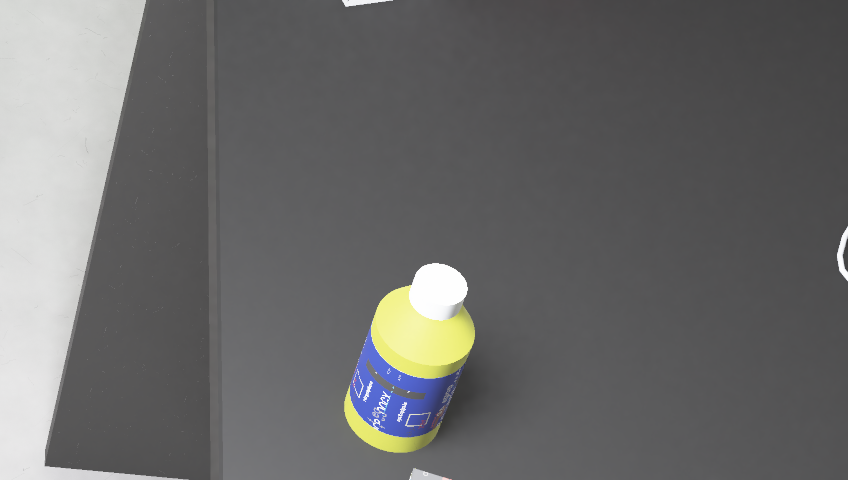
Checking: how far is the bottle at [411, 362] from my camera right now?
1.45 meters
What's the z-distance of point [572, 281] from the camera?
1.63 meters
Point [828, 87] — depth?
1.81 meters
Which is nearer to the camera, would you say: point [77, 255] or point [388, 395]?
point [388, 395]
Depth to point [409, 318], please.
1.45 meters
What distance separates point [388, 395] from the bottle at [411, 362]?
0.03 meters
